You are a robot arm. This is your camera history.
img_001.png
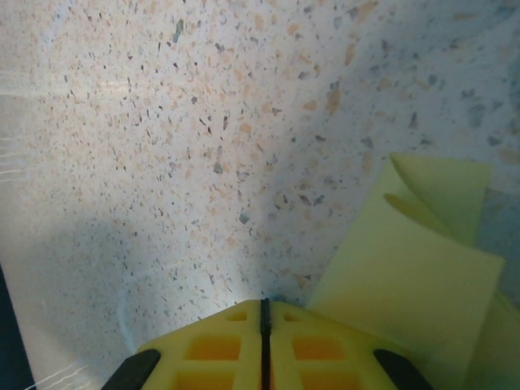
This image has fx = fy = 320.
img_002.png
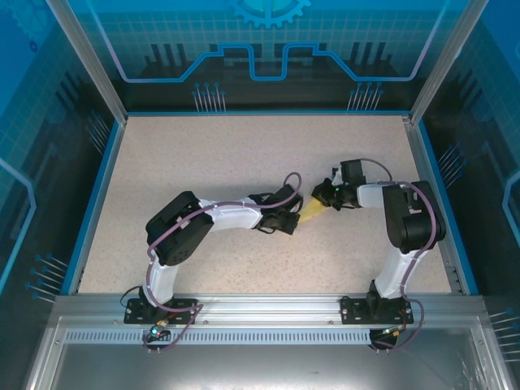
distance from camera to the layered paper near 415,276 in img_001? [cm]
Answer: approx. 6.0 cm
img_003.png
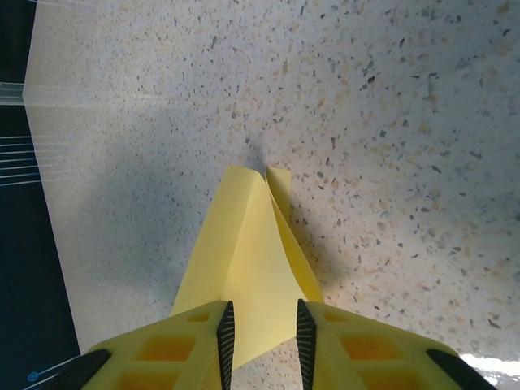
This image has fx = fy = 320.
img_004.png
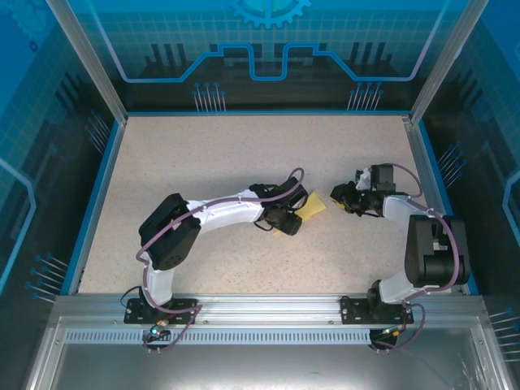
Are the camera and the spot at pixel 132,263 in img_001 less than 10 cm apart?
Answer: no
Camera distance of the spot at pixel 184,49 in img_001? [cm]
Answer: approx. 9.8 cm
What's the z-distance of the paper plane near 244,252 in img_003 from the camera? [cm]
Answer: approx. 14.7 cm
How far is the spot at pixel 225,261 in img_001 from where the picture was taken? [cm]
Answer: approx. 10.5 cm
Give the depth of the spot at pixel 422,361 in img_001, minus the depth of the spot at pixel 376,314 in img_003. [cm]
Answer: -6.8 cm
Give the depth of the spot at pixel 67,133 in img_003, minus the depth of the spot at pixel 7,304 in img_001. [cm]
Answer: -14.6 cm
